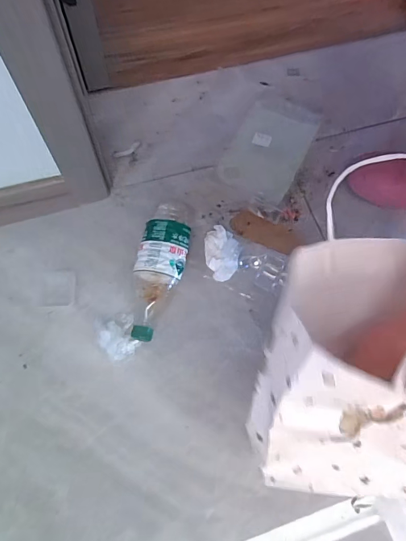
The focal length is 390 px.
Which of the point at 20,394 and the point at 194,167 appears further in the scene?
the point at 194,167

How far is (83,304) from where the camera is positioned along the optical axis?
2.029ft

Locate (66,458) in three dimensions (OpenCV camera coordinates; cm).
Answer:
(-19.0, 26.3, 53.7)

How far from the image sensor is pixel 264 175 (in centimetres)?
69.7

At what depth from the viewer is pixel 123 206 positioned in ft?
2.24

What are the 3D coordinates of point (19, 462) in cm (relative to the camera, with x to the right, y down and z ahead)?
(-25.5, 26.6, 53.4)

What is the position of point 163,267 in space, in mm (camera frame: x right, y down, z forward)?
(-60, -4, 587)

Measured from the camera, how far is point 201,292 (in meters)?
0.63

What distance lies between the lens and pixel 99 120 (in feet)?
2.43

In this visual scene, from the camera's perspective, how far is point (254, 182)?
2.284 feet

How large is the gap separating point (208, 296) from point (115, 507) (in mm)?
322

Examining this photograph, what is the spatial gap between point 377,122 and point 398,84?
4.24 inches

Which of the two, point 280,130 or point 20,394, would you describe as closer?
point 20,394

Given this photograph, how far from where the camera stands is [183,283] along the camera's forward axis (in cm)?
63.4

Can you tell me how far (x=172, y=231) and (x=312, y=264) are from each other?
267 millimetres

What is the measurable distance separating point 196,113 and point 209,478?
0.64m

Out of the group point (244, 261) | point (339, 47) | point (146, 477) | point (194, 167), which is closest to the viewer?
point (146, 477)

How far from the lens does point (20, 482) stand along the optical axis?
1.719 feet

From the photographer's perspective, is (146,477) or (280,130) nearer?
(146,477)

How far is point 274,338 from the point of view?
0.35 meters

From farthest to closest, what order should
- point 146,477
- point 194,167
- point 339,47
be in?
point 339,47 > point 194,167 > point 146,477

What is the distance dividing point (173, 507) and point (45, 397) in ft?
0.78

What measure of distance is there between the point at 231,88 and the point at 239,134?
126mm
